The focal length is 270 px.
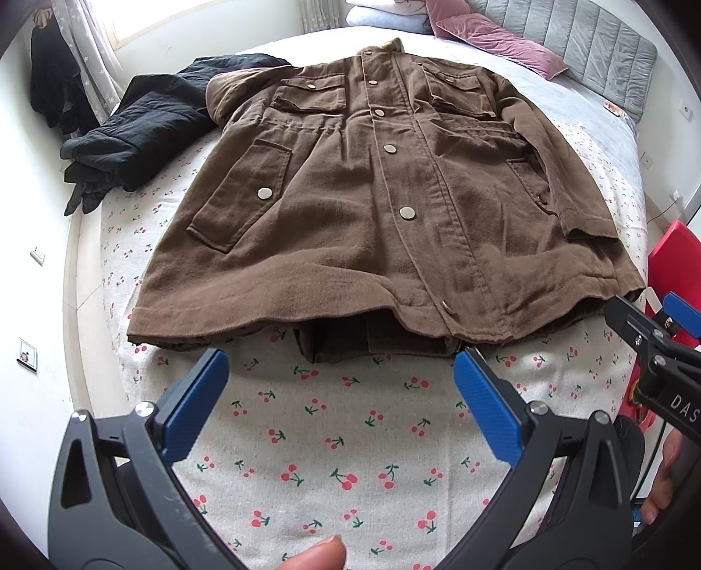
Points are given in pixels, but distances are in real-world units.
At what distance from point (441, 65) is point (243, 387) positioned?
49.7 cm

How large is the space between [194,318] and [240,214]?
118 millimetres

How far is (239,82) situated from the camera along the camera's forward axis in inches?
13.78

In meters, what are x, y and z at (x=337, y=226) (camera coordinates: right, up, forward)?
(-0.002, 0.044, 0.223)

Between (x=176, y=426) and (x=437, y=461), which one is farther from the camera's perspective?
(x=437, y=461)

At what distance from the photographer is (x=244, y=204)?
0.806ft

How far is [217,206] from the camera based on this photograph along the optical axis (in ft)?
0.78

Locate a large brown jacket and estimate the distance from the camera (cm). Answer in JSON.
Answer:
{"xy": [372, 183], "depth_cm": 24.6}

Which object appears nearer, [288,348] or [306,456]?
[306,456]

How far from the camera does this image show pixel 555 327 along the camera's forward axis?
0.17 meters

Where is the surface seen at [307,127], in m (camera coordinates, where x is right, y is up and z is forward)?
(-0.041, 0.192, 0.299)

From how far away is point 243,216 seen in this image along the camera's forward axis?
0.24 metres

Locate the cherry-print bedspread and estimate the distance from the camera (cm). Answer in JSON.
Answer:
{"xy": [341, 443], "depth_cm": 14.5}

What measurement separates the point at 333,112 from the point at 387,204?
7.20 inches

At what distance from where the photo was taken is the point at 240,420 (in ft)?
0.51

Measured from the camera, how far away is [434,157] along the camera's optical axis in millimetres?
251

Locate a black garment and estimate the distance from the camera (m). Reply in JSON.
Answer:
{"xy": [145, 131], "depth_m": 0.296}

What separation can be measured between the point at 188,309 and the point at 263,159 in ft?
0.62

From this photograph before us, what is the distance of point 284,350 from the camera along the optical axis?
0.18m

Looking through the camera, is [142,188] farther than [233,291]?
Yes
